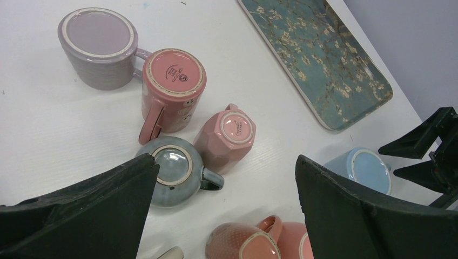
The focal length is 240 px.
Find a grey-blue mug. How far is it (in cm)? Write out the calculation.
Pixel: (185, 176)
Edge pixels: (169, 136), (189, 197)
Apparent size = sqrt((189 - 169)^2 + (197 - 136)^2) = 64 px
Real size ≈ 8.4 cm
Distance = focal length * real size / apparent size = 240 * 8.4 / 64 = 31.5 cm
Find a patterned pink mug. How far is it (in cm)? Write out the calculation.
Pixel: (174, 71)
Edge pixels: (143, 95), (199, 98)
Apparent size = sqrt((199 - 143)^2 + (98 - 95)^2) = 56 px
Real size ≈ 7.7 cm
Distance = focal length * real size / apparent size = 240 * 7.7 / 56 = 33.0 cm
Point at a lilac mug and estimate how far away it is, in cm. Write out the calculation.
Pixel: (98, 34)
Edge pixels: (72, 66), (135, 28)
Apparent size = sqrt((135 - 72)^2 + (66 - 28)^2) = 74 px
Real size ≈ 10.5 cm
Distance = focal length * real size / apparent size = 240 * 10.5 / 74 = 34.1 cm
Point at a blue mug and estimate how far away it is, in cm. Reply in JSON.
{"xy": [358, 165], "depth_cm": 40.4}
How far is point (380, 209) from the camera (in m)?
0.064
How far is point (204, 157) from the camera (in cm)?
34.8
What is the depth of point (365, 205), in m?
0.070
